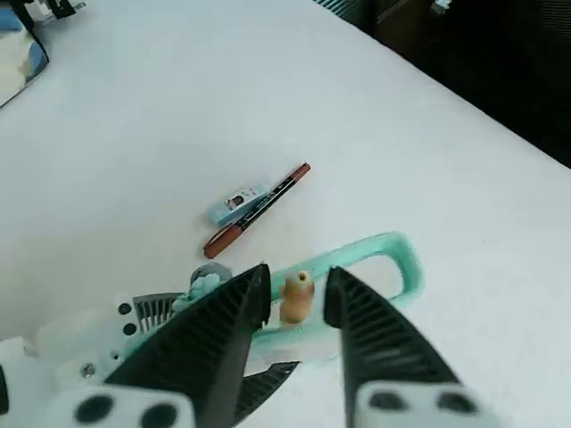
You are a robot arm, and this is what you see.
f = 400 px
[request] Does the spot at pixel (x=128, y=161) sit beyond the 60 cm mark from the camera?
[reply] no
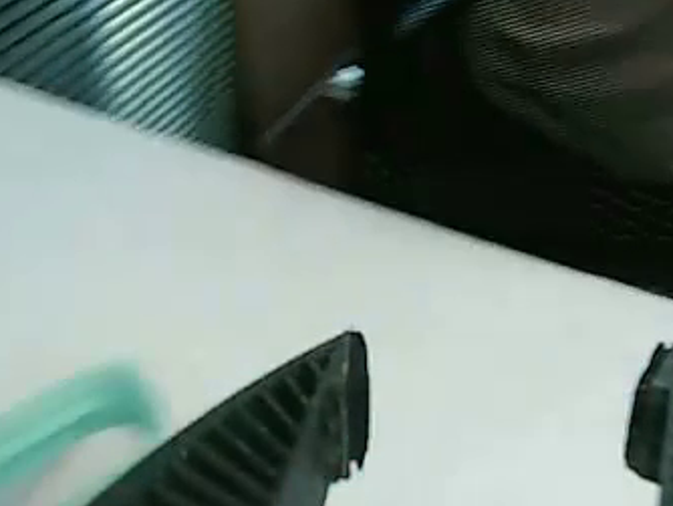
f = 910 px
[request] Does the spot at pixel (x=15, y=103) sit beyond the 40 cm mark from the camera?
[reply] yes
